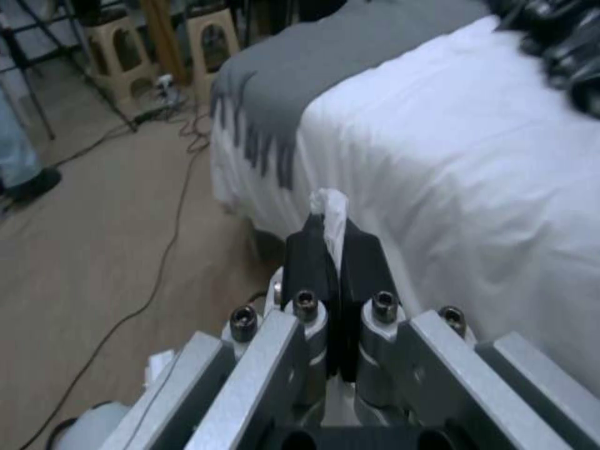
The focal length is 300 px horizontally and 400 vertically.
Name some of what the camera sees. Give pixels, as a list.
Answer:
- small white scrap [330, 213]

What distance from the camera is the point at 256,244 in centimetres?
122.2
